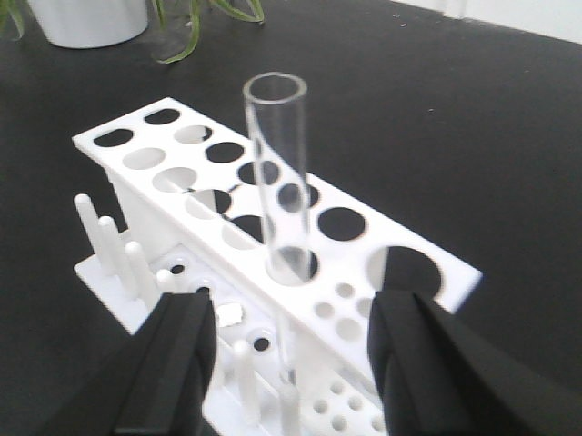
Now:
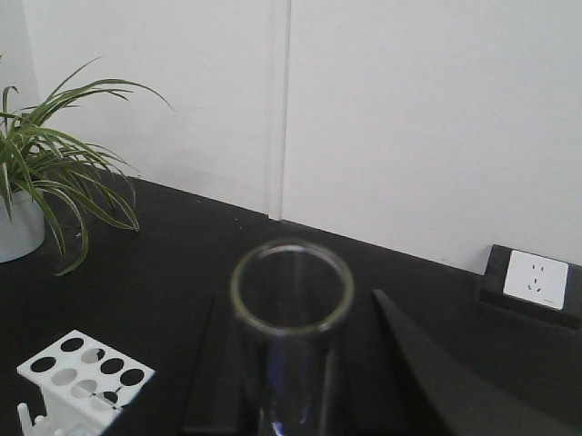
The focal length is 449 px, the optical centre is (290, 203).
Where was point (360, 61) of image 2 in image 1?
out of view
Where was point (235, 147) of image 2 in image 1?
out of view
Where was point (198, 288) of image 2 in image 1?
[347, 92]
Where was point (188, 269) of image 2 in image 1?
[331, 69]
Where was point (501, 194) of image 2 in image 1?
out of view
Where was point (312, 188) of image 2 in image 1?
out of view
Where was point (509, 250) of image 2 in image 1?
out of view
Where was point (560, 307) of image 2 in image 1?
out of view
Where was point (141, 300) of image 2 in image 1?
hidden
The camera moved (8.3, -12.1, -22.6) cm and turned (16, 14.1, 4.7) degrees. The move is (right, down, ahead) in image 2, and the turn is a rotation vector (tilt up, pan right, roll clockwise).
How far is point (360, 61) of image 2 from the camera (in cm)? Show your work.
Same point in image 1: out of view, so can't triangulate
Depth ≈ 79.3 cm
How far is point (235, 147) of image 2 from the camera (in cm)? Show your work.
Same point in image 1: out of view, so can't triangulate
Depth ≈ 97.9 cm
